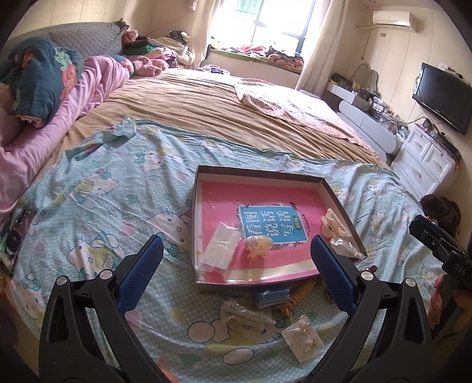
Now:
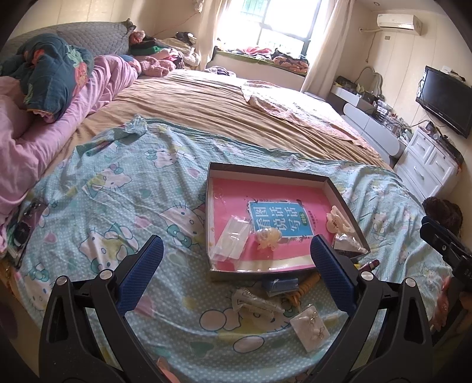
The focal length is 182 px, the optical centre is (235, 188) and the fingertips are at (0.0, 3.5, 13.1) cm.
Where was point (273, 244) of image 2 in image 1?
[264, 251]
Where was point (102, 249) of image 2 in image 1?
[89, 259]
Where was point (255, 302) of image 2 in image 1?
[244, 314]
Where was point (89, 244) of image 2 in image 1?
[77, 253]
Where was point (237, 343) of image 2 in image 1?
[226, 355]
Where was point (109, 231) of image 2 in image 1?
[96, 240]
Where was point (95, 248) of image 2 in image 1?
[82, 258]
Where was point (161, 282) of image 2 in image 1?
[148, 293]
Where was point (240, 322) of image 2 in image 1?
[229, 333]
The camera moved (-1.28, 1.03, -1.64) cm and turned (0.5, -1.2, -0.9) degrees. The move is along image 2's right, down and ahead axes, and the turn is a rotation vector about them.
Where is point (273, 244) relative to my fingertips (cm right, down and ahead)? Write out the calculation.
Match in image 1: (264, 251)
Lens distortion: small
Corrected for the turn = (264, 251) rotated by (-0.5, 1.2, 0.9) degrees = (267, 253)
Disparity in y = 253 - 244 = 9 px, too small to triangulate
Depth: about 26.1 cm
Right of the camera: about 5.8 cm
Down from the camera: about 8.4 cm
From the fingertips = (right, down, depth) - fingertips = (5.8, 8.4, 26.1) - (0.0, 3.5, 13.1) = (5.8, 4.9, 13.0) cm
Would closing now pinch that exact spot? no
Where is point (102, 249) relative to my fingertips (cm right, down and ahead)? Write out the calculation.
Match in image 1: (89, 259)
Lens distortion: too large to triangulate
Depth: about 20.6 cm
Right of the camera: about -19.7 cm
Down from the camera: about 9.2 cm
From the fingertips = (right, down, depth) - fingertips = (-19.7, 9.2, 20.6) - (0.0, 3.5, 13.1) = (-19.7, 5.7, 7.5) cm
Would closing now pinch that exact spot? no
